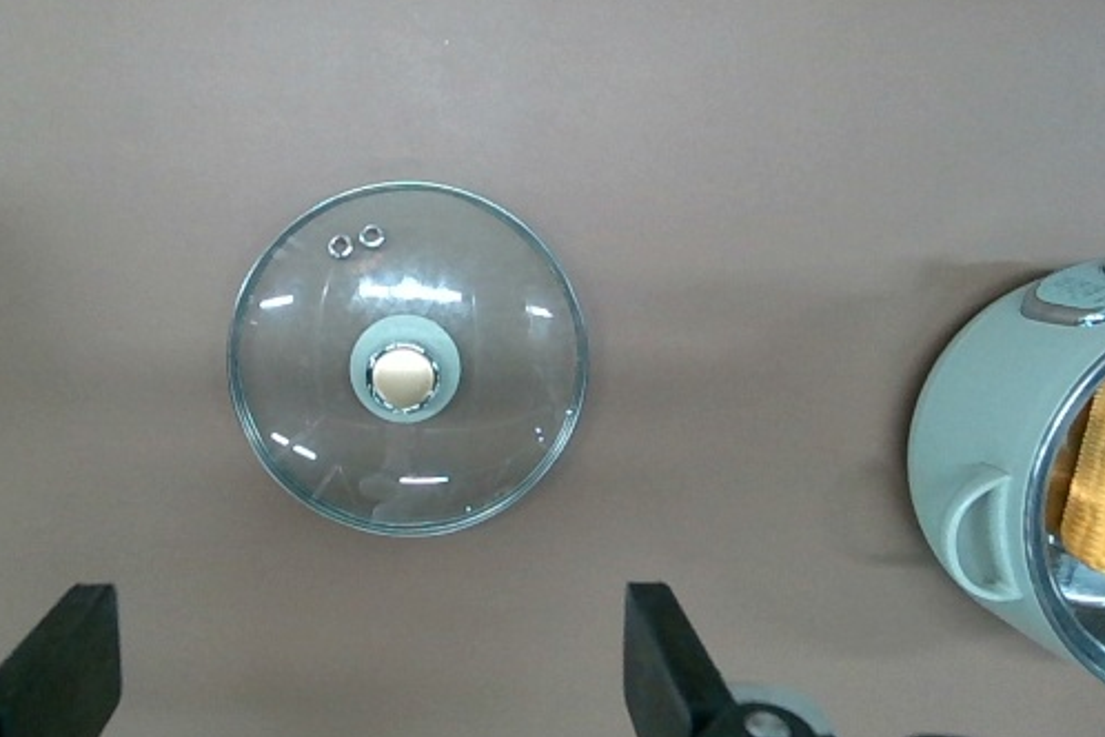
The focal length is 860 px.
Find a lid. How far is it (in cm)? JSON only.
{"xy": [409, 347], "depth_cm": 53.9}
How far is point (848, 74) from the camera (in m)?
0.56
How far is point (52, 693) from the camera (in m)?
0.12
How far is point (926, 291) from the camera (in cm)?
57.9
